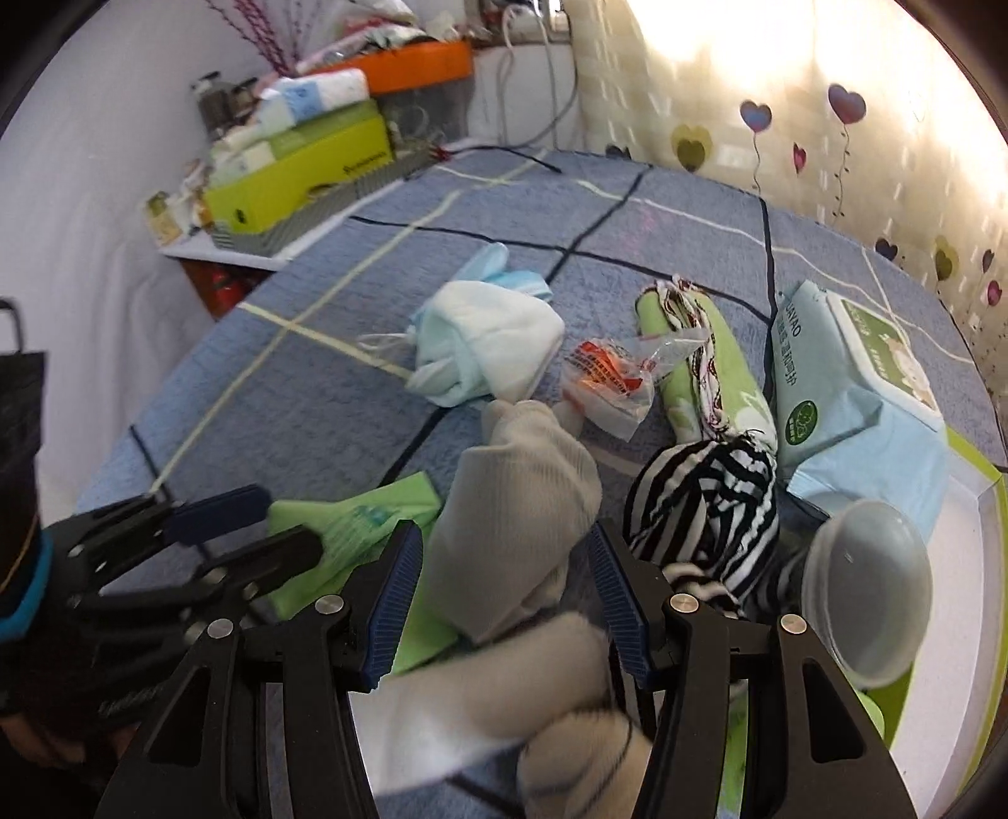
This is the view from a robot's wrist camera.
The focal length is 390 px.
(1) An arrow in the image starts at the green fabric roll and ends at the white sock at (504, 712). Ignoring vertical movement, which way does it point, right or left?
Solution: Left.
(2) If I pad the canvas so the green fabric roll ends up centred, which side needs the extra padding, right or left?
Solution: Right.
